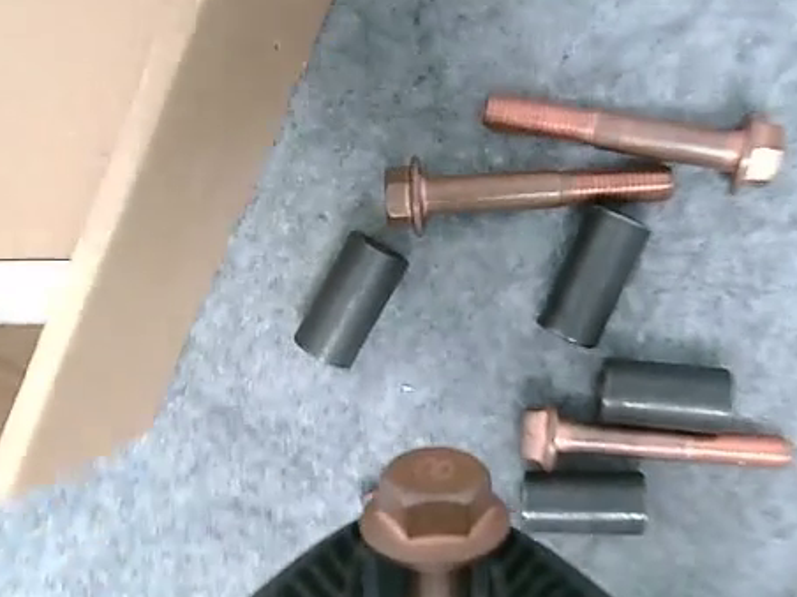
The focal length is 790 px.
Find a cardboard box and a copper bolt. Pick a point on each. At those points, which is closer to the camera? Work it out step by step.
Cardboard box: at (99, 117), depth ≈ 21.9 cm
Copper bolt: at (746, 154), depth ≈ 19.4 cm
Compare the depths: 19.4 < 21.9
Closer to the camera: copper bolt
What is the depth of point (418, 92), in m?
0.212
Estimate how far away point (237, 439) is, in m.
0.238
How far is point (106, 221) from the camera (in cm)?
15.7
